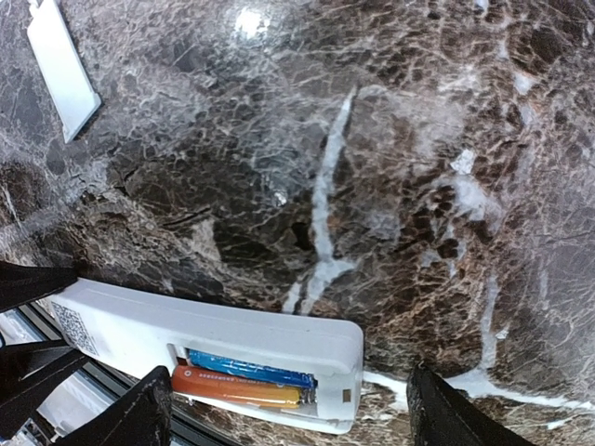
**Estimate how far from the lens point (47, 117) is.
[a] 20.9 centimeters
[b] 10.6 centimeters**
[b]

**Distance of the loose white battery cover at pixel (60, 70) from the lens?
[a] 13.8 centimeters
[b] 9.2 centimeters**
[b]

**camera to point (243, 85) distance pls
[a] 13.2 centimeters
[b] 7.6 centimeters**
[b]

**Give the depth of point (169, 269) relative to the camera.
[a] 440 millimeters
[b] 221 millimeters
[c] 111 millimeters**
[c]

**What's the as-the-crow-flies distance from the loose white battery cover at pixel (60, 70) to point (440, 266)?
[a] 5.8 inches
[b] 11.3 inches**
[a]

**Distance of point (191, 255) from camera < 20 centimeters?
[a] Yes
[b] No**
[a]

